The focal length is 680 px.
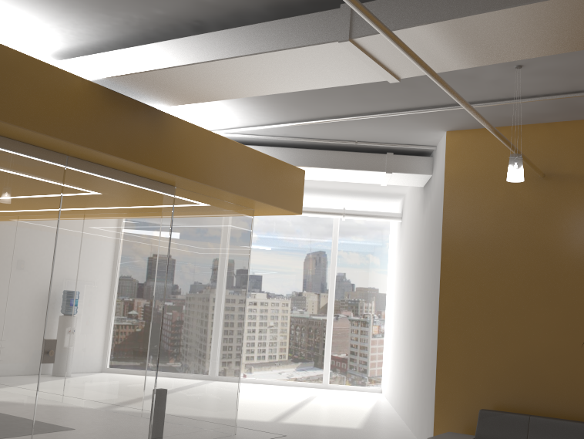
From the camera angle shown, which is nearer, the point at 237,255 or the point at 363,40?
the point at 363,40

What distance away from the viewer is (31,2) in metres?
6.55

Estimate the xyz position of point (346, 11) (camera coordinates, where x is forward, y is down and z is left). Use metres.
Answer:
(5.63, -1.71, -0.45)

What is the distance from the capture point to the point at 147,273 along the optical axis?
844cm

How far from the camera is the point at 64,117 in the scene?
268 inches

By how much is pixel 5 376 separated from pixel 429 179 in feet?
22.9

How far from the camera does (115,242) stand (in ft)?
26.3

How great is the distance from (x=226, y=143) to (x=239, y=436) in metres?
4.16

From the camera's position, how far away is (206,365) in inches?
367

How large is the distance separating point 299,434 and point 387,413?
352 cm

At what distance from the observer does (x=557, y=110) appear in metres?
8.44

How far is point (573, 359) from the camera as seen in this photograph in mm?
8324

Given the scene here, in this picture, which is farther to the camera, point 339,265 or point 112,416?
point 339,265

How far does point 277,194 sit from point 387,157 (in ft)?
6.71

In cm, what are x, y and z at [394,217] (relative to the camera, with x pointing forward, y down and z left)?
(1500, -3, -225)

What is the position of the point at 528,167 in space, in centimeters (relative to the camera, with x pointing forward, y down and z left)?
(900, -70, -314)

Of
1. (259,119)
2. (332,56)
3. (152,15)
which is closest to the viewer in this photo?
(332,56)

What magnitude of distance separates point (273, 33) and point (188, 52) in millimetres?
988

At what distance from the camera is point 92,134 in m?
7.10

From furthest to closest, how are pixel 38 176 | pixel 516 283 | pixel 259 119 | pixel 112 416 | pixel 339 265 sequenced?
pixel 339 265 > pixel 259 119 > pixel 516 283 > pixel 112 416 > pixel 38 176

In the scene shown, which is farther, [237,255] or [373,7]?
[237,255]

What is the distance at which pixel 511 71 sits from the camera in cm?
729

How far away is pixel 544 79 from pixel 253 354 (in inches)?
460
